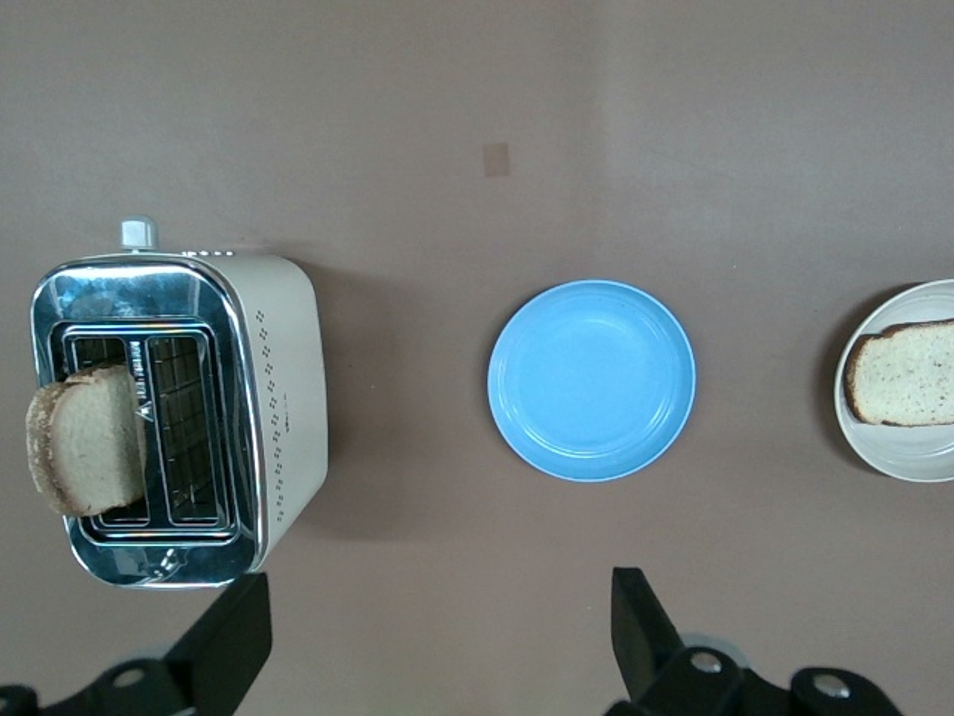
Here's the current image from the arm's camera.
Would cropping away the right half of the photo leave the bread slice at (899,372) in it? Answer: no
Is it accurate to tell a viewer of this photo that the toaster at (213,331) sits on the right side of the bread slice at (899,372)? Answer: no
